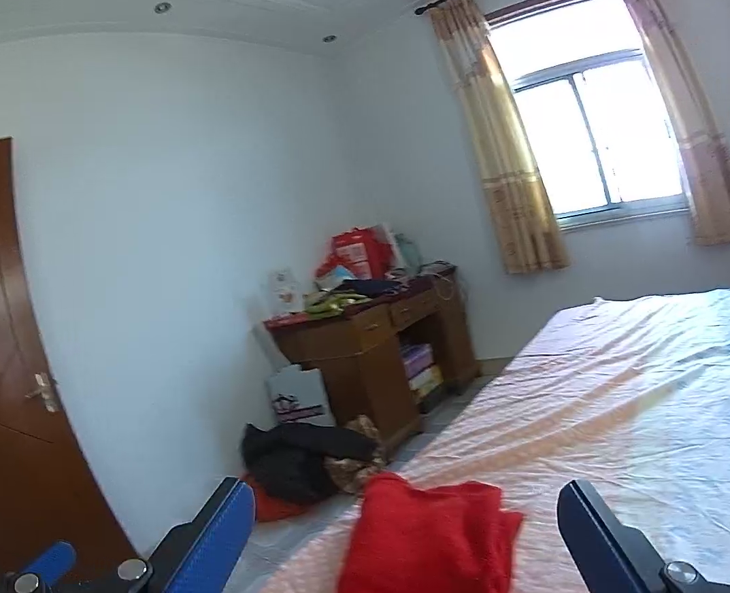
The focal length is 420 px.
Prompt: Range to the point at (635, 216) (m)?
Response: 2.03

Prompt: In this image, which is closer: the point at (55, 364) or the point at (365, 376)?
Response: point at (55, 364)

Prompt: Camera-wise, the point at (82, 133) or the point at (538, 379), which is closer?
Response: point at (538, 379)

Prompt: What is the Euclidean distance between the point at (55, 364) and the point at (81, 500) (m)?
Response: 0.56

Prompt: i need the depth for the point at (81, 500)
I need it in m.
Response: 1.20

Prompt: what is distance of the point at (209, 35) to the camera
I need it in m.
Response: 2.21

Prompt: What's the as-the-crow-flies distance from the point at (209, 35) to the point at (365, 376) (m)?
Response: 2.37

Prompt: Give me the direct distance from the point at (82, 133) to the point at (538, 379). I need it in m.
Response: 2.17

